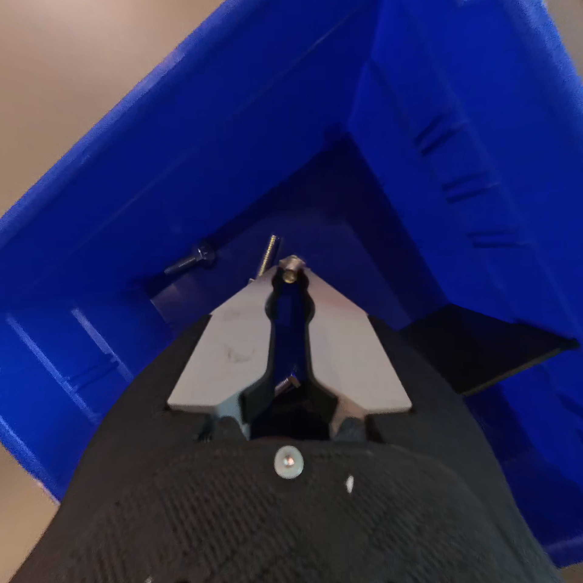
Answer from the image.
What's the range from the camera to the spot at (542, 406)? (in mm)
139 mm.
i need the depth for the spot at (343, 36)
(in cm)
8.4 cm.
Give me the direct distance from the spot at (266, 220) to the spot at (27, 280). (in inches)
4.8 in.
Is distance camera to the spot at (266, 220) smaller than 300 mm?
Yep.
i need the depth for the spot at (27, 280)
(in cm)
10.5 cm.
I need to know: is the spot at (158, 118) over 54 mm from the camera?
Yep.
